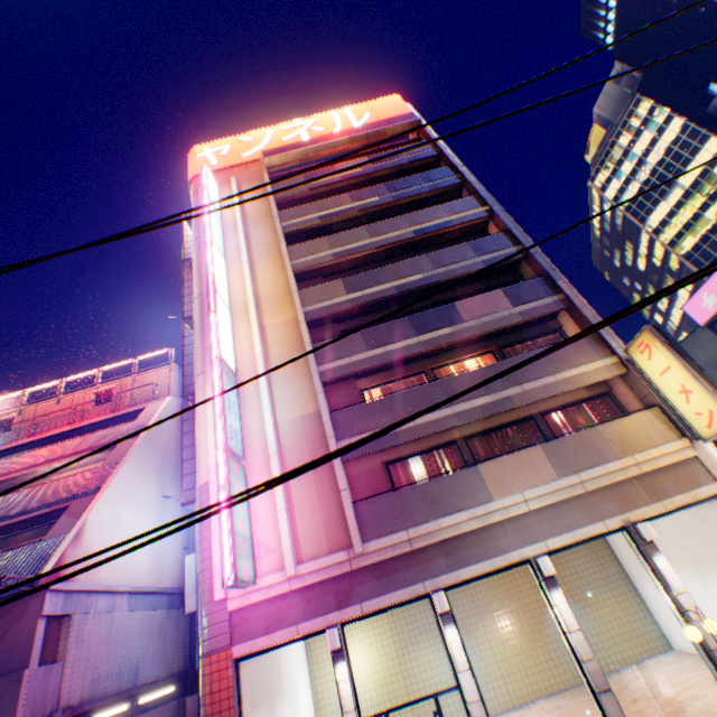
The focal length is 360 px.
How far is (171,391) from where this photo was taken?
851 inches

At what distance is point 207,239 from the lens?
16188mm

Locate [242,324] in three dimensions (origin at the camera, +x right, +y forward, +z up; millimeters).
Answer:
(-5016, 15508, 1478)

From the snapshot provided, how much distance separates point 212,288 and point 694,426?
16681 millimetres

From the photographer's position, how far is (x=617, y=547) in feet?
50.4

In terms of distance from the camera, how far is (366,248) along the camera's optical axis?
55.9ft

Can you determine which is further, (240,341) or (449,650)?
(240,341)

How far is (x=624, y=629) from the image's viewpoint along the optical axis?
46.8 ft

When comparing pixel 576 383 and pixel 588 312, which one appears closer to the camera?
pixel 576 383

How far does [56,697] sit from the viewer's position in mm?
9344

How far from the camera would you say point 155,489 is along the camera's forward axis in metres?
16.1

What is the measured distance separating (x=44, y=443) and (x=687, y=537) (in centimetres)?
2998

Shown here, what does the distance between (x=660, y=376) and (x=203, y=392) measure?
15.4m

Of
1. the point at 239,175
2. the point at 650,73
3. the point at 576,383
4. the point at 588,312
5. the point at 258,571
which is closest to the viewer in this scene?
the point at 258,571

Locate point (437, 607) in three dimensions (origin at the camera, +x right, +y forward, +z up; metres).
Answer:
(2.00, 9.08, -6.31)

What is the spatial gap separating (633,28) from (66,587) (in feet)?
240

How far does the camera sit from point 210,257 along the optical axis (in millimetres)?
15477

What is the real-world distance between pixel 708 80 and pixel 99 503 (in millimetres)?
64783

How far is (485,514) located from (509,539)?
0.84 meters

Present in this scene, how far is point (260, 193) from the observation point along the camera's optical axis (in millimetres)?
21047

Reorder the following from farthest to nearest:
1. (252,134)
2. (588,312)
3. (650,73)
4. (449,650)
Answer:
1. (650,73)
2. (252,134)
3. (588,312)
4. (449,650)

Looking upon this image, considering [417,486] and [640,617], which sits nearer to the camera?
[417,486]

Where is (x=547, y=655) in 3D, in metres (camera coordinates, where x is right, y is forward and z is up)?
(7.42, 14.09, -11.69)
